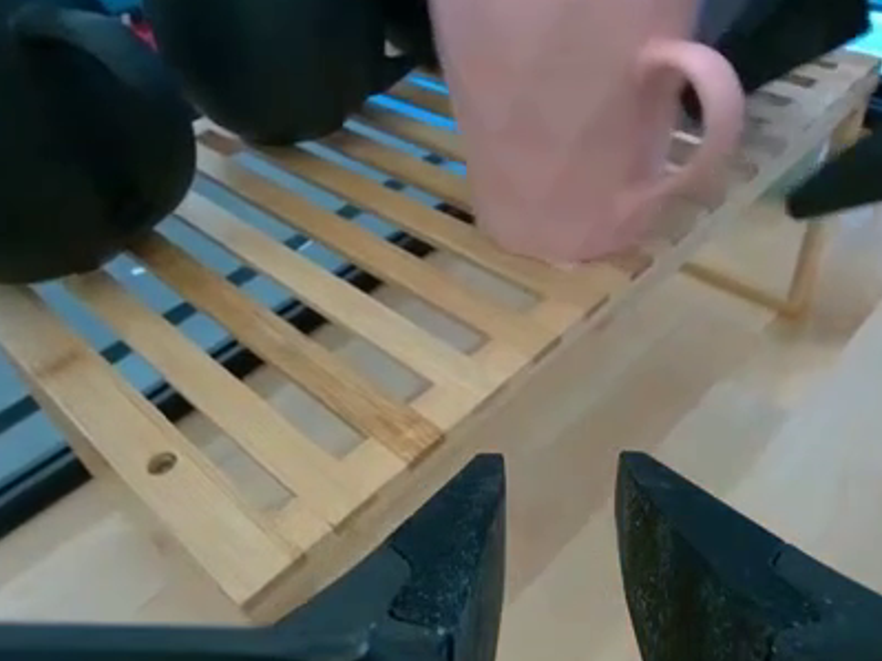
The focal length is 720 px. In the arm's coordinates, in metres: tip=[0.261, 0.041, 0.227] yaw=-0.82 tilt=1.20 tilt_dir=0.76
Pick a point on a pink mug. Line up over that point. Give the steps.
Pink mug: pixel (567, 93)
Where the gripper would land: below the image
Offset right in the image ≈ 0.012 m
Offset up in the image ≈ 0.139 m
Image right, in the arm's axes = (cos(yaw), sin(yaw)) = (cos(-0.82), sin(-0.82)) = (0.682, -0.731)
Image up, in the arm's axes = (-sin(yaw), cos(yaw)) = (0.731, 0.682)
Move = offset right × image right + offset up × image up = 0.012 × (0.682, -0.731) + 0.139 × (0.731, 0.682) = (0.110, 0.086) m
Target = tip + move = (0.261, 0.041) + (0.110, 0.086) = (0.371, 0.127) m
Length of the move = √(0.110² + 0.086²) = 0.140 m
Lined up to begin with (within 0.02 m)? 0.140 ≥ 0.02, so no
